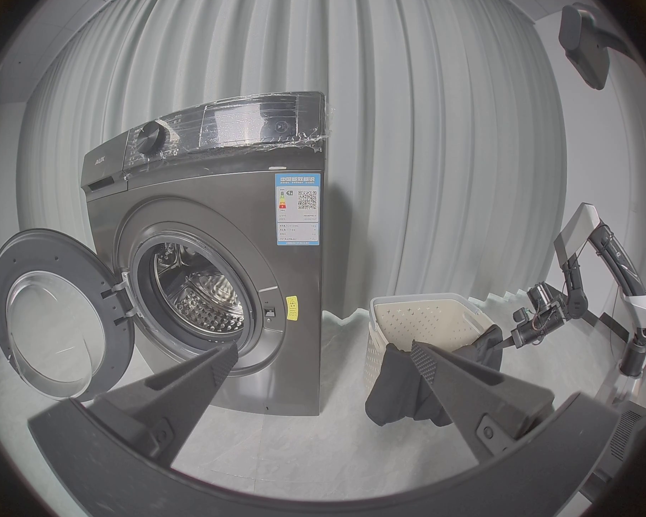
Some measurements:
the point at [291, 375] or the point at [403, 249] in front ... point at [291, 375]
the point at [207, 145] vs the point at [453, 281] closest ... point at [207, 145]
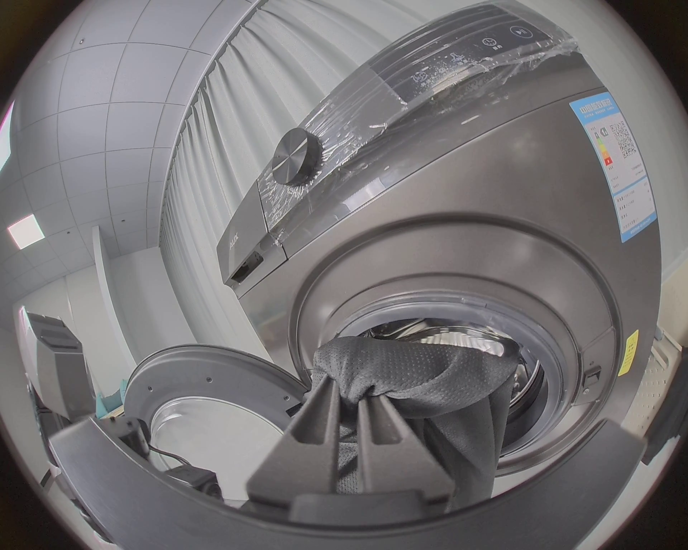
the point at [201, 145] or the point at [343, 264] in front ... point at [343, 264]
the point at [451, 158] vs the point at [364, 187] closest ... point at [451, 158]
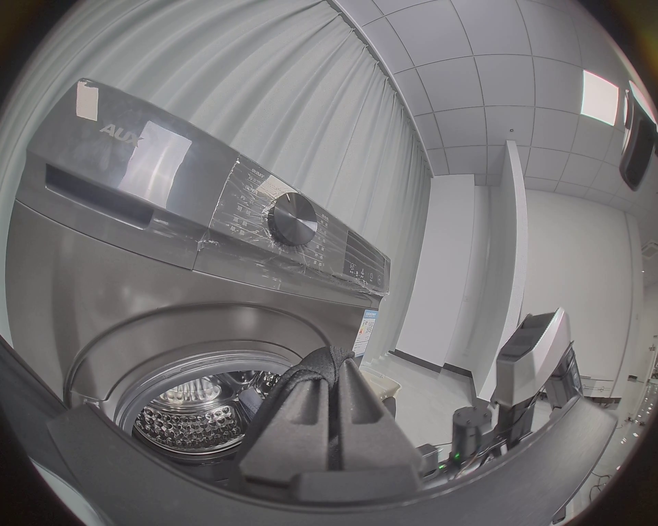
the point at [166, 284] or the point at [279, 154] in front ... point at [166, 284]
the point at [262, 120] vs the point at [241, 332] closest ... point at [241, 332]
